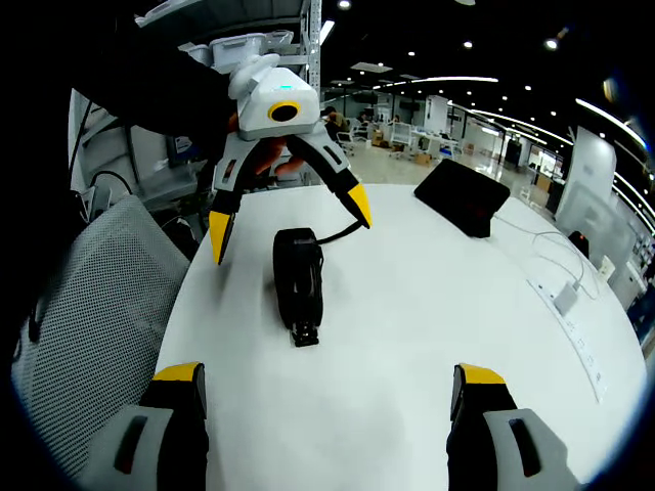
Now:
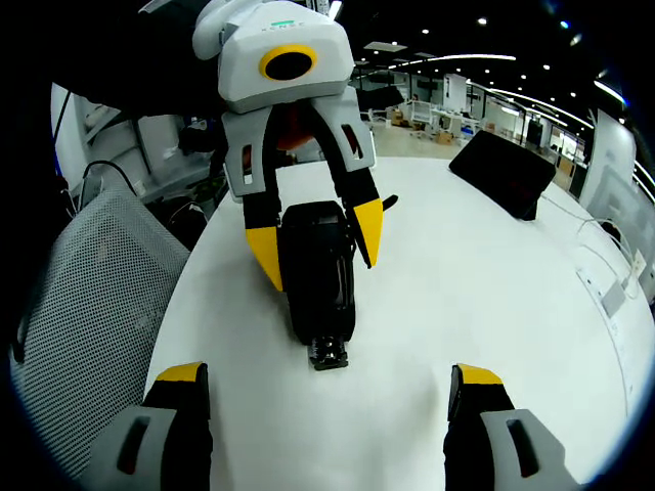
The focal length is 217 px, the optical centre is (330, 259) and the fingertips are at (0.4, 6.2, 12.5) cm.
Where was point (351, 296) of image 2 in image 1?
[319, 292]
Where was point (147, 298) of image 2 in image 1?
[151, 301]
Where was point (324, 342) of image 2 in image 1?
[302, 325]
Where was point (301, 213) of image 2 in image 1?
[285, 235]
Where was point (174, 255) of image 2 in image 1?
[175, 263]
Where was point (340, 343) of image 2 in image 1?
[312, 326]
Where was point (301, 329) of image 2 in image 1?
[285, 317]
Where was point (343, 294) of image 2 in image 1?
[314, 290]
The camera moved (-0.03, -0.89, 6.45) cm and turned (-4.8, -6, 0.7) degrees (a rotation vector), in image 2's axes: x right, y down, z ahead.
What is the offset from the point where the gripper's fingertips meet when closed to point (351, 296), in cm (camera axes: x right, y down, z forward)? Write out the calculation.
Match in image 1: (319, 292)
Lens distortion: small
Without the rotation = (319, 292) rotated by (4.8, 6, -0.7) degrees = (342, 274)
Disparity in y = 274 - 296 = -22 px
Pixels from centre = 274 - 259 = 15 px
Depth = (focal length * move down - pixels from centre * move ahead) / disparity = (217 * (-0.89) - 15 * 6.45) / (-22) = (-193.13 - 96.75) / (-22) = -289.88 / (-22) = 13.2 cm
Right of the camera = (x - centre x) * depth / focal length = (351 - 330) * 13.2 / 217 = 1.3 cm
Down from the camera = (y - centre y) * depth / focal length = (296 - 259) * 13.2 / 217 = 2.3 cm
From the fingertips = (right, down, depth) - fingertips = (1.3, 2.3, 13.2) - (0.4, 6.2, 12.5) = (0.9, -3.9, 0.7) cm
Is that point where the fingertips would close? no
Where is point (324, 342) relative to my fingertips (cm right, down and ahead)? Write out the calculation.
Match in image 1: (302, 325)
Lens distortion: small
Without the rotation = (302, 325) rotated by (4.8, 6, -0.7) degrees = (326, 305)
Disparity in y = 305 - 342 = -37 px
Pixels from centre = 305 - 259 = 46 px
Depth = (focal length * move down - pixels from centre * move ahead) / disparity = (217 * (-0.89) - 46 * 6.45) / (-37) = (-193.13 - 296.7) / (-37) = -489.83 / (-37) = 13.2 cm
Right of the camera ~ -0.4 cm
Down from the camera ~ 5.3 cm
From the fingertips = (right, down, depth) - fingertips = (-0.4, 5.3, 13.2) - (0.4, 6.2, 12.5) = (-0.8, -0.9, 0.7) cm
Is that point where the fingertips would close? maybe
